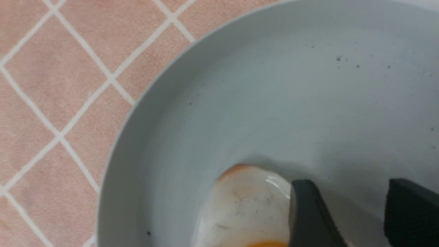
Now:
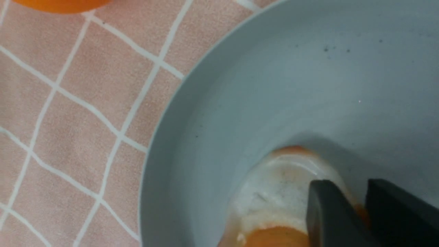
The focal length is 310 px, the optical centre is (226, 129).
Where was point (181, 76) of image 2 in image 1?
[190, 38]
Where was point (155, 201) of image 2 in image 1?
[126, 151]
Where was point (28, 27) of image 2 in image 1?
out of view
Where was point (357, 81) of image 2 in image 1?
[354, 95]
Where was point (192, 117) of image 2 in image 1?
[190, 80]
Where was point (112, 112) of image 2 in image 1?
[107, 52]
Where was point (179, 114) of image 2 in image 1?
[179, 71]
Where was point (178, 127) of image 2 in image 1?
[174, 84]
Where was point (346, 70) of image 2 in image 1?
[347, 81]
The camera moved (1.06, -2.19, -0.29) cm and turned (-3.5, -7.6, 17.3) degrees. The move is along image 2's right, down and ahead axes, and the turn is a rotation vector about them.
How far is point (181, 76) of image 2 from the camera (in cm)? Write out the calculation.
Same point in image 1: (190, 38)
Lens distortion: small
Corrected for the turn = (190, 38) rotated by (3.5, 7.6, -17.3) degrees = (202, 27)
Disparity in y = 27 - 76 = -49 px
Pixels from centre = 27 - 129 = -102 px
Depth = (focal length * move down - pixels from centre * move ahead) / disparity = (310 * (-2.19) - (-102) * (-0.29)) / (-49) = (-678.9 - 29.58) / (-49) = -708.48 / (-49) = 14.5 cm
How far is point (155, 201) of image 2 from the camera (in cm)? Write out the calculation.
Same point in image 1: (126, 151)
Lens distortion: small
Corrected for the turn = (126, 151) rotated by (3.5, 7.6, -17.3) degrees = (177, 154)
Disparity in y = 154 - 201 = -47 px
Pixels from centre = 154 - 129 = 25 px
Depth = (focal length * move down - pixels from centre * move ahead) / disparity = (310 * (-2.19) - 25 * (-0.29)) / (-47) = (-678.9 - (-7.25)) / (-47) = -671.65 / (-47) = 14.3 cm
